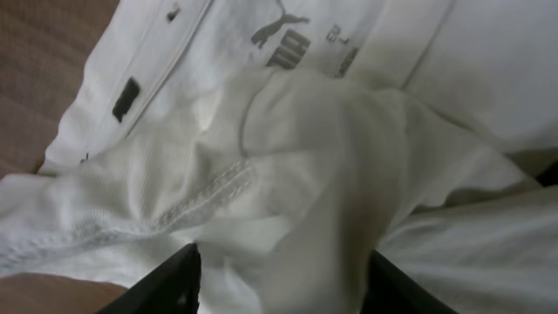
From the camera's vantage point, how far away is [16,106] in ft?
0.301

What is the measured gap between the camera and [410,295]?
2.43 inches

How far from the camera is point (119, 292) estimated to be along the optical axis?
0.410 feet

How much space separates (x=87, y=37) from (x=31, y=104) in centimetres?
3.2

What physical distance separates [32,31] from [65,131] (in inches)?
1.21

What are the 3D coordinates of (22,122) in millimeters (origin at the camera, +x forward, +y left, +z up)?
(94, 86, 12)

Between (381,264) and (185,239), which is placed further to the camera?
(185,239)

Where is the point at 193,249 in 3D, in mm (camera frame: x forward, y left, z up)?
(90, 27, -29)

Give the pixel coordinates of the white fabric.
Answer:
(304, 131)

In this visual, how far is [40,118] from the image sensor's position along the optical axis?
3.65 inches

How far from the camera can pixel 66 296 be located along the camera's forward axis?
130mm

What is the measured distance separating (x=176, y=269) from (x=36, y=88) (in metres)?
0.073

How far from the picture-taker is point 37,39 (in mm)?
82

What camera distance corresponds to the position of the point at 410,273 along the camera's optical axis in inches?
3.77

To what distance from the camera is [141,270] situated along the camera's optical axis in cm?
11.3

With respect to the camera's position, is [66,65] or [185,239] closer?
[66,65]
